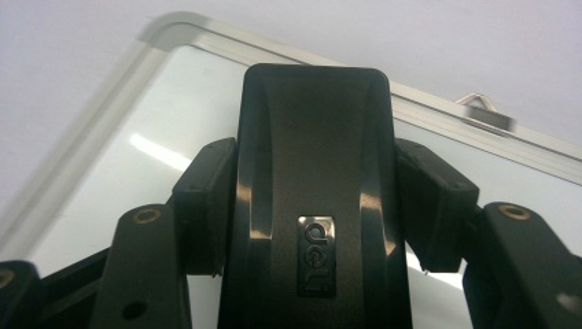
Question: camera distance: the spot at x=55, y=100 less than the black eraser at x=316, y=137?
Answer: No

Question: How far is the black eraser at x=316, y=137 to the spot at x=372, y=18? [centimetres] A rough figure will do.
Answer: 12 cm

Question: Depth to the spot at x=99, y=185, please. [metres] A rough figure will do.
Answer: 0.12 m

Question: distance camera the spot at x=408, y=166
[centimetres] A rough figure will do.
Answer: 8 cm

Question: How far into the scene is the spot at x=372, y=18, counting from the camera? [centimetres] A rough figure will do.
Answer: 17 cm

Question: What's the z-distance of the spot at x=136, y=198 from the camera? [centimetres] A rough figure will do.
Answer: 12 cm

